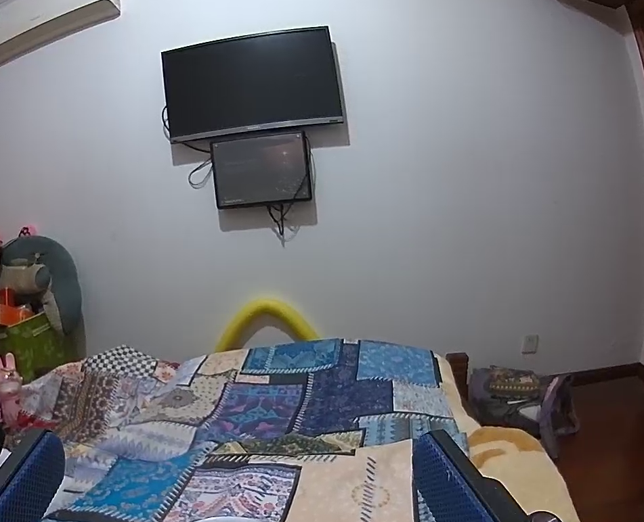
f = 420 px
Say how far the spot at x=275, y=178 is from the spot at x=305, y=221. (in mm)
They're about 220 mm apart.
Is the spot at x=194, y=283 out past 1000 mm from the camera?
Yes
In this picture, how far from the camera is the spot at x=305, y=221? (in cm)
Somewhere near 172.9 cm.
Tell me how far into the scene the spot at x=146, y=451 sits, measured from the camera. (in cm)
Approximately 71.5 cm.
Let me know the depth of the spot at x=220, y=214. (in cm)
The depth is 172.3 cm.
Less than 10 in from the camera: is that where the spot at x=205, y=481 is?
No
